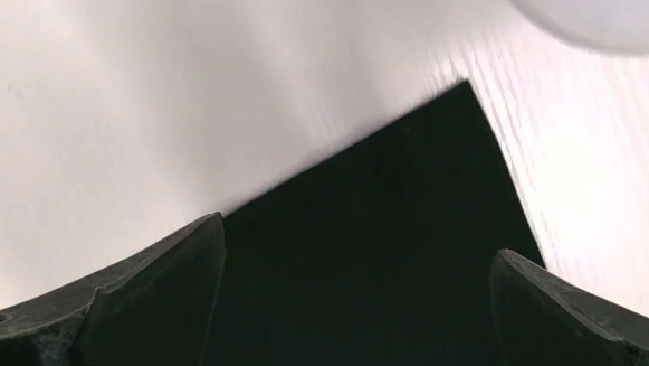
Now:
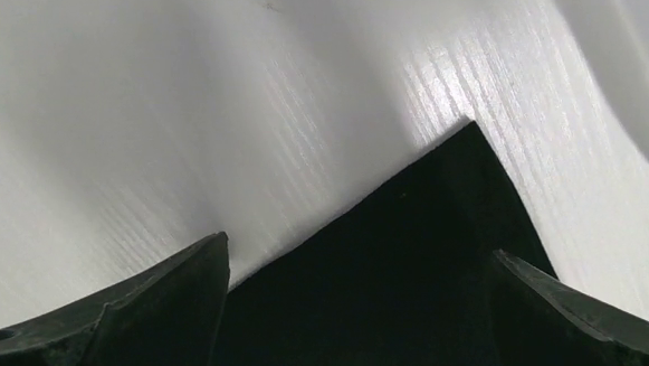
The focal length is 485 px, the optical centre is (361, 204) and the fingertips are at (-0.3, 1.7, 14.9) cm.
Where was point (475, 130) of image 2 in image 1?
[467, 88]
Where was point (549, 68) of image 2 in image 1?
[530, 47]
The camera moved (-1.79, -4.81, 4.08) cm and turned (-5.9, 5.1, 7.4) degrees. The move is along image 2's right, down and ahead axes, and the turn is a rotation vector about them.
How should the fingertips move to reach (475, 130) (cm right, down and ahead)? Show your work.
Match in image 1: (467, 88)
Lens distortion: small
Corrected for the turn = (467, 88) rotated by (5.9, -5.1, -7.4) degrees = (406, 26)
Parallax in y = 26 - 130 = -104 px
Pixels from centre = 26 - 204 = -178 px
Depth = (focal length * move down - pixels from centre * move ahead) / parallax = (485 * (-4.81) - (-178) * 4.08) / (-104) = (-2332.85 - (-726.24)) / (-104) = -1606.61 / (-104) = 15.4 cm
Right of the camera = (x - centre x) * depth / focal length = (475 - 361) * 15.4 / 485 = 3.6 cm
Down from the camera = (y - centre y) * depth / focal length = (130 - 204) * 15.4 / 485 = -2.3 cm
From the fingertips = (right, down, depth) - fingertips = (3.6, -2.3, 15.4) - (-0.3, 1.7, 14.9) = (3.9, -4.0, 0.5) cm
Is that point where the fingertips would close? no
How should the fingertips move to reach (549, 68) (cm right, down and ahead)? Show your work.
Match in image 1: (530, 47)
Lens distortion: small
Corrected for the turn = (530, 47) rotated by (5.9, -5.1, -7.4) degrees = (464, -24)
Parallax in y = -24 - 68 = -92 px
Pixels from centre = -24 - 204 = -228 px
Depth = (focal length * move down - pixels from centre * move ahead) / parallax = (485 * (-4.81) - (-228) * 4.08) / (-92) = (-2332.85 - (-930.24)) / (-92) = -1402.61 / (-92) = 15.2 cm
Right of the camera = (x - centre x) * depth / focal length = (549 - 361) * 15.2 / 485 = 5.9 cm
Down from the camera = (y - centre y) * depth / focal length = (68 - 204) * 15.2 / 485 = -4.3 cm
From the fingertips = (right, down, depth) - fingertips = (5.9, -4.3, 15.2) - (-0.3, 1.7, 14.9) = (6.2, -6.0, 0.3) cm
Is that point where the fingertips would close? no
